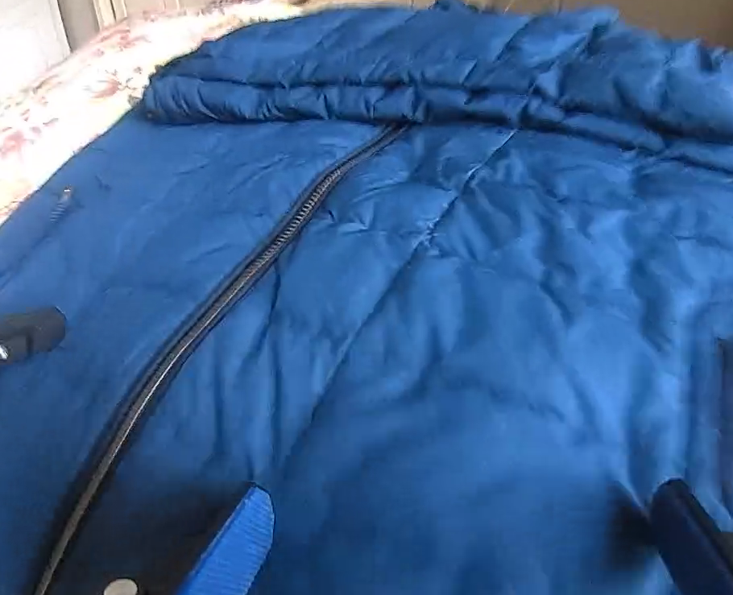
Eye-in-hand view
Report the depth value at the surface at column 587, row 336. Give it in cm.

It's about 14.0 cm away.

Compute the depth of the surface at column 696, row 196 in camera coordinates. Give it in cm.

Around 17.8 cm.

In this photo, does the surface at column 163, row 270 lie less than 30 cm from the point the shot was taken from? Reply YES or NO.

YES

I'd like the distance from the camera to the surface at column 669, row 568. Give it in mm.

83 mm or so.

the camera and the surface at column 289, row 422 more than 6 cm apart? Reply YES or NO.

YES

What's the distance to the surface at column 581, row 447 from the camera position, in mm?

About 117 mm from the camera.

